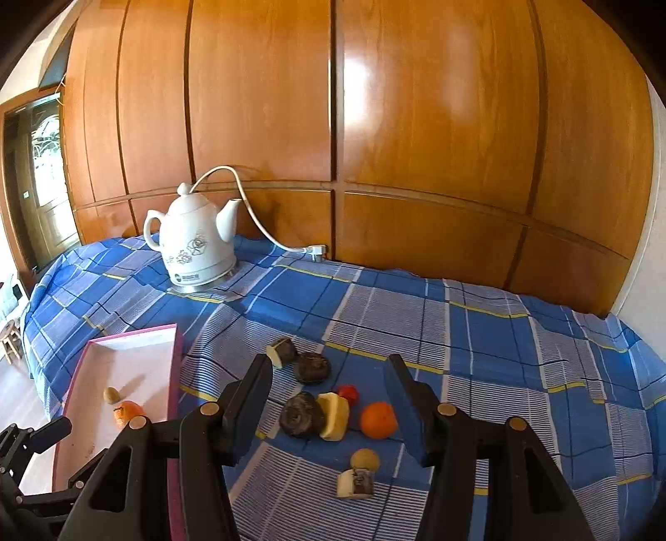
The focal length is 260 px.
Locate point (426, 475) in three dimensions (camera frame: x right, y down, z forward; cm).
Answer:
(9.7, 18.3, 19.2)

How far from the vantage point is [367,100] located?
0.354 meters

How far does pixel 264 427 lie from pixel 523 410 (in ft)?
1.058

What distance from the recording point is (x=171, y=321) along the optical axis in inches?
14.54

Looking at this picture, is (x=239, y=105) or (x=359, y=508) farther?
(x=239, y=105)

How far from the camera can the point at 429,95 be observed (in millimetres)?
314

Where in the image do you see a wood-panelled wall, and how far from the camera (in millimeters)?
(416, 124), 354 millimeters

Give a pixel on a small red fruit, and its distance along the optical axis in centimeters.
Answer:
(347, 393), 26.2 centimeters

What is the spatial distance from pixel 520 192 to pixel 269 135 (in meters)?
0.503

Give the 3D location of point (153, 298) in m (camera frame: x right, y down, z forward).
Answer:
(-0.349, 0.015, 0.426)

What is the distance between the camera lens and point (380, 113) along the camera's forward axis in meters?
0.362

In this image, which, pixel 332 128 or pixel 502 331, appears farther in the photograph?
pixel 332 128

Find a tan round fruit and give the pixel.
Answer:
[364, 459]

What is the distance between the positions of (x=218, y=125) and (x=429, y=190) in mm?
476

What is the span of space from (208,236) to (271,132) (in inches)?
9.66

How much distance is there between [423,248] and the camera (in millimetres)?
481

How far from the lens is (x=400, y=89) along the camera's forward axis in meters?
0.324

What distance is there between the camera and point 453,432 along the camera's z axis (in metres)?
0.063

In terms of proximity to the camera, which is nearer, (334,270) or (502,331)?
(502,331)

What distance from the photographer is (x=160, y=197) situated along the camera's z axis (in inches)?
24.56
